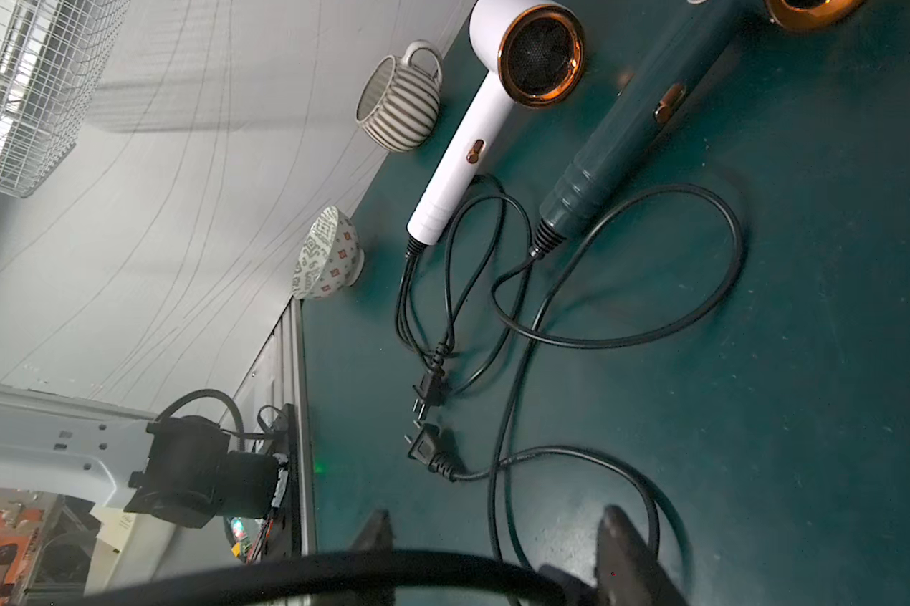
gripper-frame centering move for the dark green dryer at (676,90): 111 mm to the right / 45 mm up
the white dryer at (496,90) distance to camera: 436 mm
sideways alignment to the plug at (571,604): 16 mm to the right
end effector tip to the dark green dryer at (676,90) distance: 269 mm
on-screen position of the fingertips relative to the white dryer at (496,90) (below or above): below
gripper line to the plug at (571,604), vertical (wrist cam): 8 mm down
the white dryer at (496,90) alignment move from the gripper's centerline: 6 mm to the right / 23 mm up
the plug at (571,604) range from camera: 93 mm
